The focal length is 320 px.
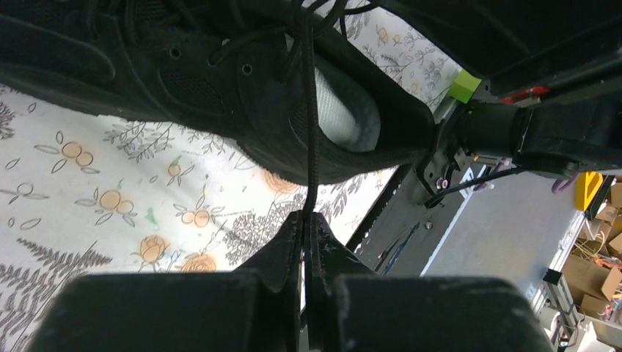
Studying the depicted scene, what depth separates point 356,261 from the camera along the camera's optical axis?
0.087 m

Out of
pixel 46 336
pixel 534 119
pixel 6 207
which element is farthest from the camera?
pixel 534 119

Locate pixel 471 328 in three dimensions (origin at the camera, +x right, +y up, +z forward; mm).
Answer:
(15, -14, 30)

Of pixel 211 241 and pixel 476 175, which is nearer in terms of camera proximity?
pixel 211 241

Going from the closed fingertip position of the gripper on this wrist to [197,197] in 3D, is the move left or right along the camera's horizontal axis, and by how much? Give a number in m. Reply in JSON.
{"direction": "left", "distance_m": 0.082}

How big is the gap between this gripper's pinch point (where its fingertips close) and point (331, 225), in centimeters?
16.2

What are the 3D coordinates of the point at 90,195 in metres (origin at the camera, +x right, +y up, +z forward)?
(-0.139, -0.010, 0.195)

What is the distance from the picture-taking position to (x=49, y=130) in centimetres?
17.8

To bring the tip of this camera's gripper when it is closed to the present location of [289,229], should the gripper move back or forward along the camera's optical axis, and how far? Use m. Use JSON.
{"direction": "back", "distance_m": 0.037}

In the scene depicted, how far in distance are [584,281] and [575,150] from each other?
10.283ft

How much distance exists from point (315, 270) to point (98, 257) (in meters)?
0.190

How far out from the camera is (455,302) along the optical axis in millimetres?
31

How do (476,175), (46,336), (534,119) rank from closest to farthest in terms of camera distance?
(46,336) < (534,119) < (476,175)

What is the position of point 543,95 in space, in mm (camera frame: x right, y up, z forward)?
(97, 35, 131)

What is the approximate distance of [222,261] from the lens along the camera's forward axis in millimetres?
252

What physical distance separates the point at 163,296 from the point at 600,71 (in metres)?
0.150

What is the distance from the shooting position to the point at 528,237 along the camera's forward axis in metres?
0.567

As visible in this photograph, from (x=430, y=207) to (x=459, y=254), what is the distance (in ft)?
0.388

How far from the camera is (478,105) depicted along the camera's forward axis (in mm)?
369

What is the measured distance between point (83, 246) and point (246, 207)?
10.9 centimetres

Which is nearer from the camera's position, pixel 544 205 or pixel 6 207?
pixel 6 207

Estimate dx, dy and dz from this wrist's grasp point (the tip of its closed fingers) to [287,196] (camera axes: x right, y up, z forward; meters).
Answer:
(-0.020, 0.004, 0.125)

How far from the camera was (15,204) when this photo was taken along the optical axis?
0.176 meters

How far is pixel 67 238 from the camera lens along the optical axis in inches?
7.56

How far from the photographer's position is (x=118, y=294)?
3.2cm

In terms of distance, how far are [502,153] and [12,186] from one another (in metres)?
0.415

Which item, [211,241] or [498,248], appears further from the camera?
[498,248]
